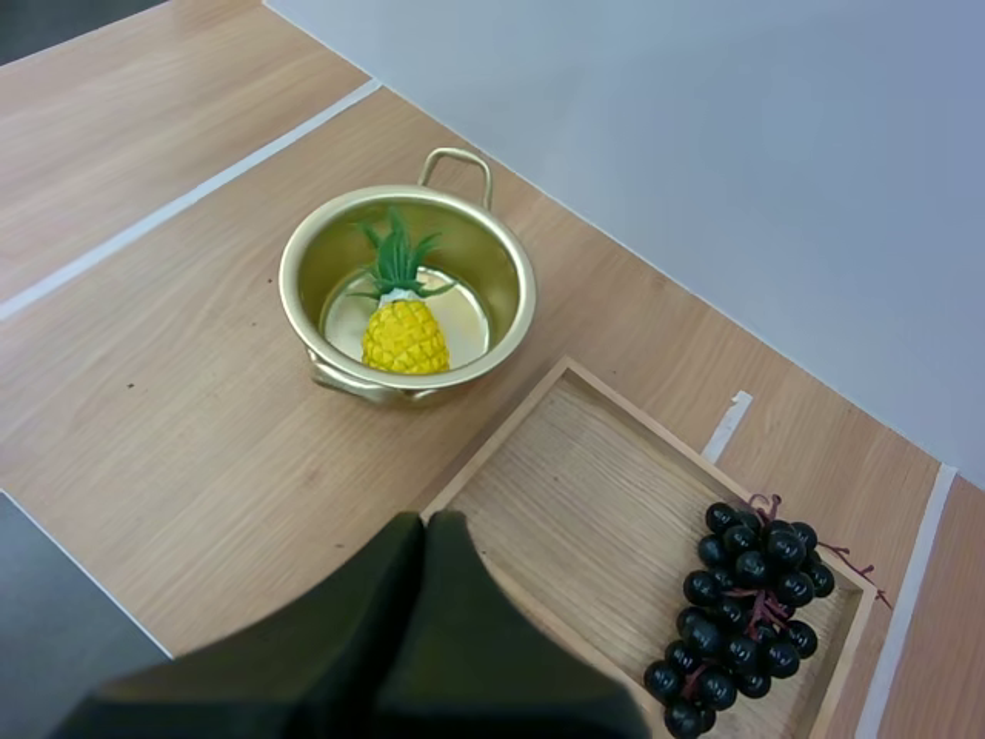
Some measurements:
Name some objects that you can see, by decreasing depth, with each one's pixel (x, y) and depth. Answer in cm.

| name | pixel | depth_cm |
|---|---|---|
| gold metal pot | [491, 308] | 45.5 |
| wooden tray | [587, 510] | 39.9 |
| yellow toy pineapple | [402, 336] | 37.9 |
| black grape bunch | [739, 633] | 34.0 |

